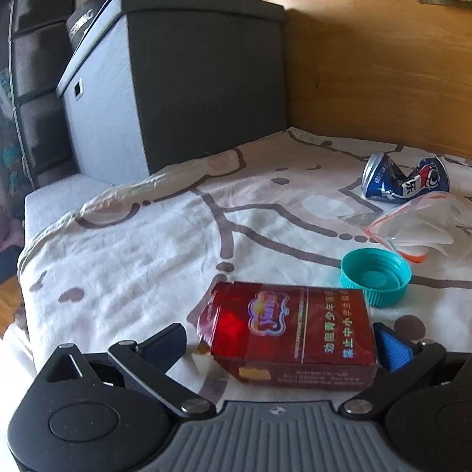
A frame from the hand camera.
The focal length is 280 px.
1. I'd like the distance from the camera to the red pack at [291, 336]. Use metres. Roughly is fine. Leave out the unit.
0.13
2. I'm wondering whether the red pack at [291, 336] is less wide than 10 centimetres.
yes
